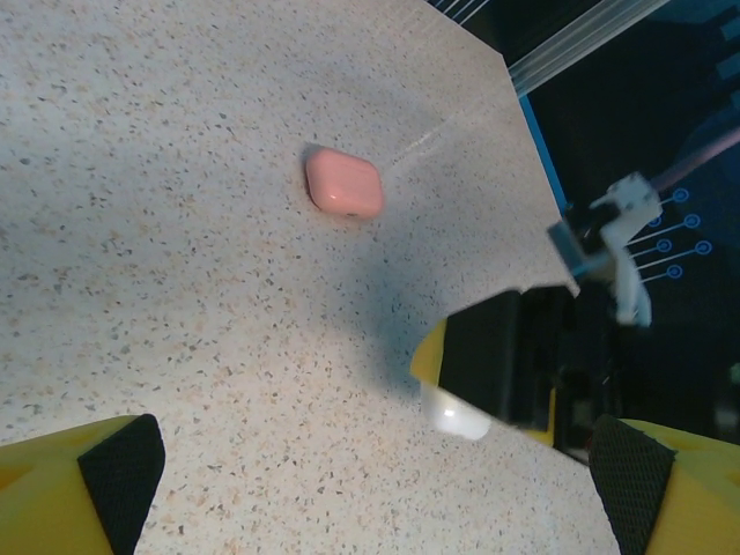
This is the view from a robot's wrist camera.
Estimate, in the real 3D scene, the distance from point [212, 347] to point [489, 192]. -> 0.362 m.
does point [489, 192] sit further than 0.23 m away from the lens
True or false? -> True.
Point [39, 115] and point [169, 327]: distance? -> 0.110 m.
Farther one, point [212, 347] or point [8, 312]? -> Point [212, 347].
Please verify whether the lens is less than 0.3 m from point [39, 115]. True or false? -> True.
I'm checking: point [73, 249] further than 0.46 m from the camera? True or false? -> False.
